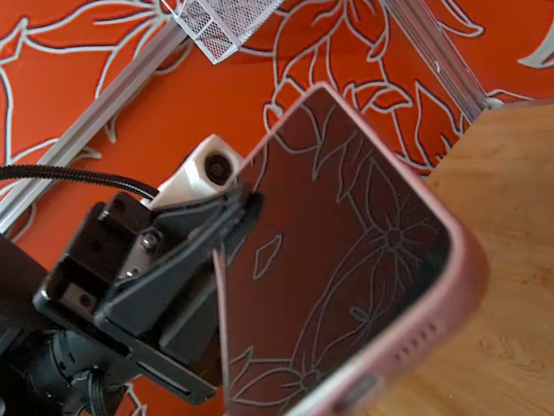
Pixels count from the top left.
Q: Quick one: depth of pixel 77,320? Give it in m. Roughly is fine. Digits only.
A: 0.21
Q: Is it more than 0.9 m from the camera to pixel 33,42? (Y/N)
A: N
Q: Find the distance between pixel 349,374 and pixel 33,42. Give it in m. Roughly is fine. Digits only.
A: 0.67
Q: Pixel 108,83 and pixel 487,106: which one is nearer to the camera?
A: pixel 108,83
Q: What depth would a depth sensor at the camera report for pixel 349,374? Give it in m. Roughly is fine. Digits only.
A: 0.10
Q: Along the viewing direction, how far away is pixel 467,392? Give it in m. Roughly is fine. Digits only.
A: 0.44
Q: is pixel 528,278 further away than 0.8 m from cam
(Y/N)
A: N
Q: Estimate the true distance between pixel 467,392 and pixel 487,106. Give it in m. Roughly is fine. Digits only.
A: 0.51
